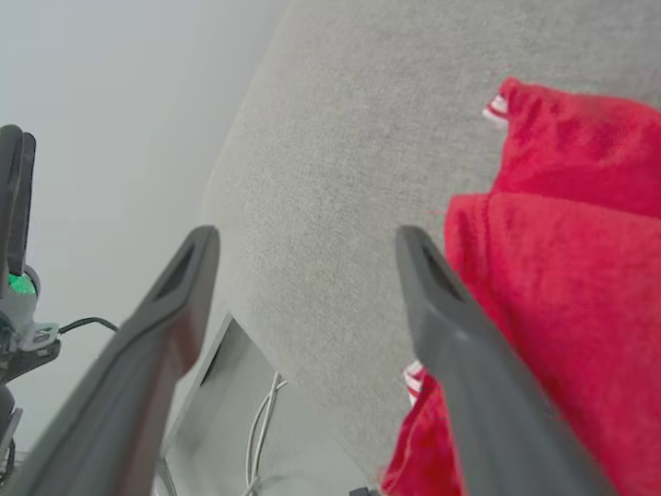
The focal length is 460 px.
The spot at (607,69) appears at a camera distance of 16.9 cm.
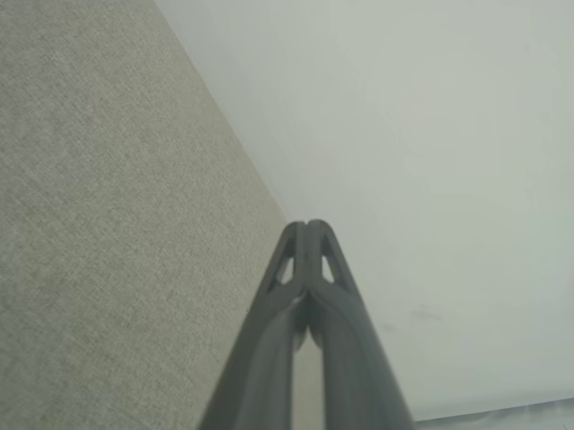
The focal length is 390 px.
The spot at (125,191) appears at a camera distance of 23.3 cm.
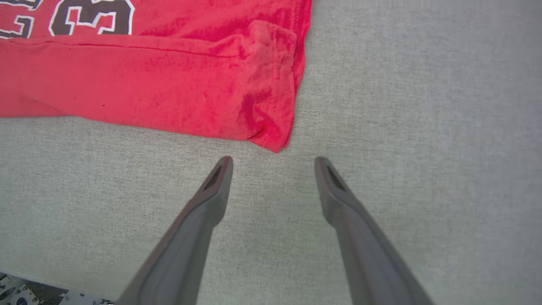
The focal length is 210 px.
The spot at (255,201) appears at a camera distance of 15.3 cm.
